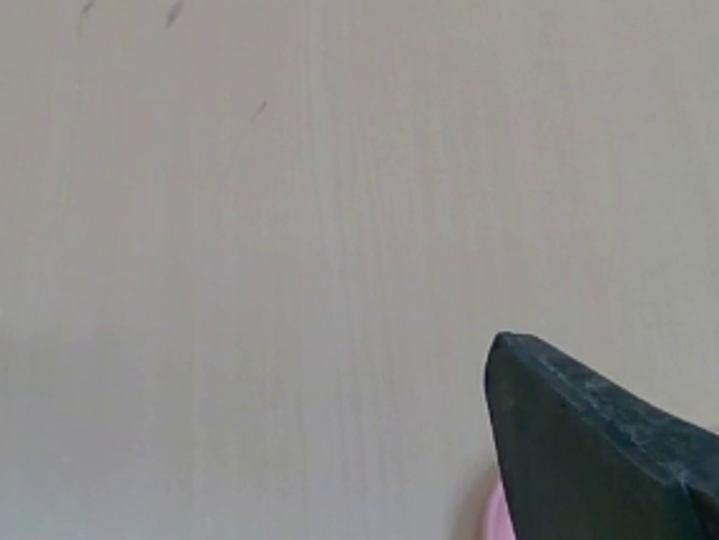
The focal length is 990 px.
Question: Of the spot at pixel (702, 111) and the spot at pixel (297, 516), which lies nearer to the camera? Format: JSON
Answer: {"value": "spot at pixel (297, 516)"}

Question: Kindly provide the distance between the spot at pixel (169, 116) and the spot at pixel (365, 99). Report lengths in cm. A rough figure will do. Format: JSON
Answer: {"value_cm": 7}

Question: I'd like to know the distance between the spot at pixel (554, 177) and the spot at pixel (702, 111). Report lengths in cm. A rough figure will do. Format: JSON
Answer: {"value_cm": 7}

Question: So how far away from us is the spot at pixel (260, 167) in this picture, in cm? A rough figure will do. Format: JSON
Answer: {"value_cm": 35}

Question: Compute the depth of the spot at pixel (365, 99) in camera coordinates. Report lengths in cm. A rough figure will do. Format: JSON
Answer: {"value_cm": 37}

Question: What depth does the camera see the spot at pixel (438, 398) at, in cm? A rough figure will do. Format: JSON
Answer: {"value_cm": 33}

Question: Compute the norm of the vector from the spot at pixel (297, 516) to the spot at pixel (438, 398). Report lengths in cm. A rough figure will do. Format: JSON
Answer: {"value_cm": 6}

